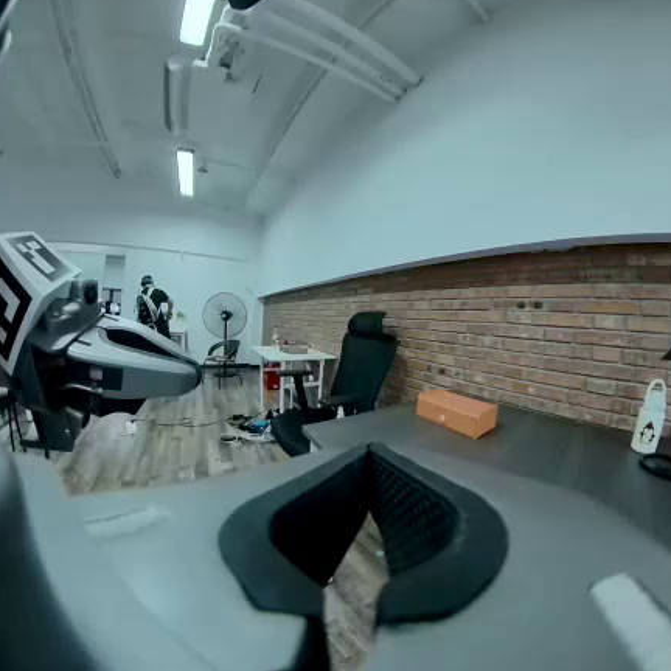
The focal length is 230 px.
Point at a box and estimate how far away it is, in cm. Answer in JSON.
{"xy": [458, 415], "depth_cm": 70.5}
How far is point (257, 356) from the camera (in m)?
4.117
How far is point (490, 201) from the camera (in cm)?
91.1
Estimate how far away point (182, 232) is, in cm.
334.4
